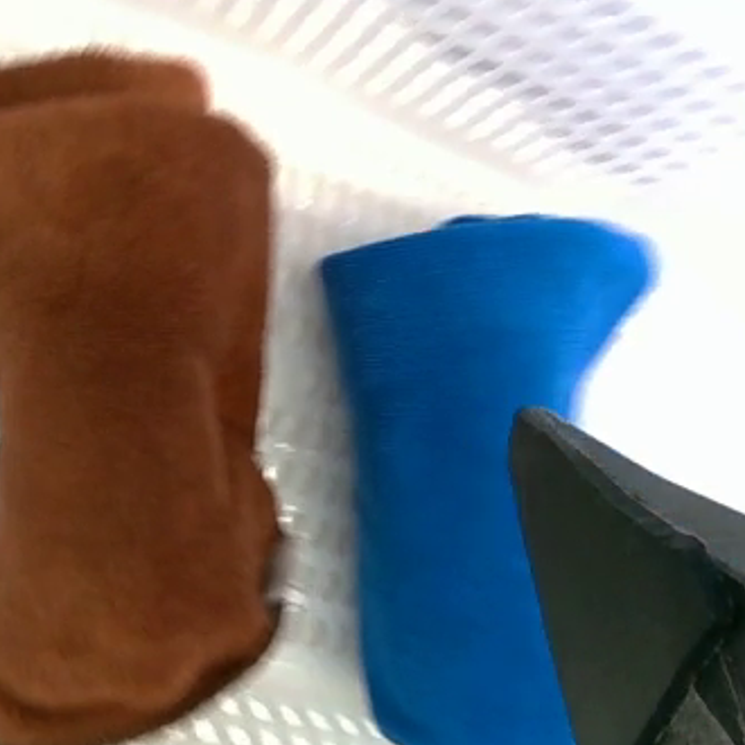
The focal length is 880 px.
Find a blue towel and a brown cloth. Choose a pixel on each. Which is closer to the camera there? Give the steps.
Blue towel: pixel (475, 319), depth ≈ 23.6 cm
Brown cloth: pixel (102, 206), depth ≈ 20.0 cm
Depths: 20.0 < 23.6
Closer: brown cloth
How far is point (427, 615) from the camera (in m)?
0.242
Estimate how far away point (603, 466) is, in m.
0.113
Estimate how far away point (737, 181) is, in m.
0.291
